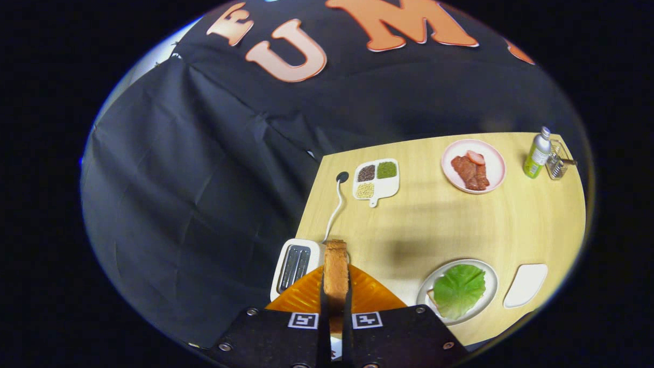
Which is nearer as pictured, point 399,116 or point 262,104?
point 399,116

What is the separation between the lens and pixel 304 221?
65.6cm

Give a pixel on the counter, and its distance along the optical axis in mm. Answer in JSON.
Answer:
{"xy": [445, 220], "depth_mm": 371}

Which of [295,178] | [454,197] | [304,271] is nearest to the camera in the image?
[304,271]

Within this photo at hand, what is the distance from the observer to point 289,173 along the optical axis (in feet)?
3.335

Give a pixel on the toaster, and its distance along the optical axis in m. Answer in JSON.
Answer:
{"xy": [296, 266], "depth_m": 0.367}

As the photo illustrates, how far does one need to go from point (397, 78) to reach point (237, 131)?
0.786 m

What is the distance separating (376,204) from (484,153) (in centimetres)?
41.0

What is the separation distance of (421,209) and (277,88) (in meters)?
0.793

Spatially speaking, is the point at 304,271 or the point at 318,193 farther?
the point at 318,193

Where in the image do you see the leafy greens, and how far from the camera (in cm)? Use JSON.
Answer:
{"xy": [460, 290], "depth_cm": 22.4}

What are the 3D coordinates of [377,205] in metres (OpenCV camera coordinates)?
(0.153, 0.073, 0.518)

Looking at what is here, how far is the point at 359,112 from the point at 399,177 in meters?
0.367

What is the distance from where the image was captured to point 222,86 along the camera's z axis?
26.52 inches

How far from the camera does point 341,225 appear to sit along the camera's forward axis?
55.0 centimetres

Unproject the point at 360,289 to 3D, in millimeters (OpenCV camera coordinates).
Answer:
(21, 78, 93)

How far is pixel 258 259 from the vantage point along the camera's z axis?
821mm

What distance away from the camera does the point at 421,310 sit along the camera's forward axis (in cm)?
5.5

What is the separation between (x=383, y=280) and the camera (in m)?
0.368

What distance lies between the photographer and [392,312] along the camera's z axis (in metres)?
0.059

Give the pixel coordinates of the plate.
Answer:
(488, 284)

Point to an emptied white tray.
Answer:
(525, 285)
